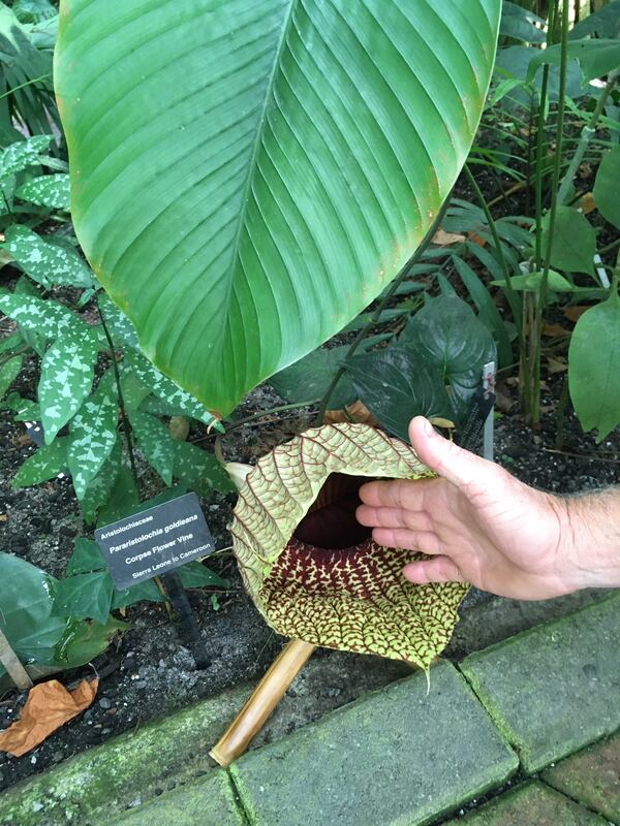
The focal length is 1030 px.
- estimated width of the bamboo stalk @ [261, 702]: 0.9 inches
- width of the plant label stake @ [161, 556]: 3.5 inches
